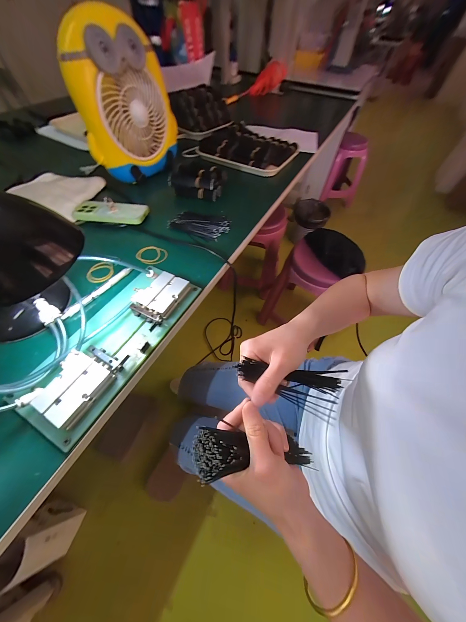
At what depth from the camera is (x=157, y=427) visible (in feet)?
3.018

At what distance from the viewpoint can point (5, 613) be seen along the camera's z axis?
535 mm

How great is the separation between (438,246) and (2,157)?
101.2 cm

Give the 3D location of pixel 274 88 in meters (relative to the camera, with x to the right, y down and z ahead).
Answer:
(0.228, -1.207, 1.149)

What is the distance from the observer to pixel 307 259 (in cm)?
85.9

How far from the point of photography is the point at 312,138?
86.4 cm

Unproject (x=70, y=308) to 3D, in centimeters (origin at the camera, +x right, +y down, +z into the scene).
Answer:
(-26.7, -0.4, 34.8)

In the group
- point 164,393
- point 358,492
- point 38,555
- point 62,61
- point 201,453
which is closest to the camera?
point 201,453

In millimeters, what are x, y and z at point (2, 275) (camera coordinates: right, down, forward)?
(-204, -31, 187)

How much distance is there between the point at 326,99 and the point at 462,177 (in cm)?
152.2

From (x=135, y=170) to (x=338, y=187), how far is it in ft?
6.577

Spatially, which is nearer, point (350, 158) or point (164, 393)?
point (164, 393)

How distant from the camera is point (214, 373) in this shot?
21.03 inches

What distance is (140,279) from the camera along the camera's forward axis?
393 mm

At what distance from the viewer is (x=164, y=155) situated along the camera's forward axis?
604 mm

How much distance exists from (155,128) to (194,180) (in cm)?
18.8

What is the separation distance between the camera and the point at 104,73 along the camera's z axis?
43.5 cm

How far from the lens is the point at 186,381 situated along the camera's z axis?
553mm

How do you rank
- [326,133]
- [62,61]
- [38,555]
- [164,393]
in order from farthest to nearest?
1. [326,133]
2. [164,393]
3. [38,555]
4. [62,61]

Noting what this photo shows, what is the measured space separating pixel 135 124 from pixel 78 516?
1.181 meters

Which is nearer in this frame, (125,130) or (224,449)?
(224,449)

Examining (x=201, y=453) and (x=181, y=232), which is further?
(x=181, y=232)
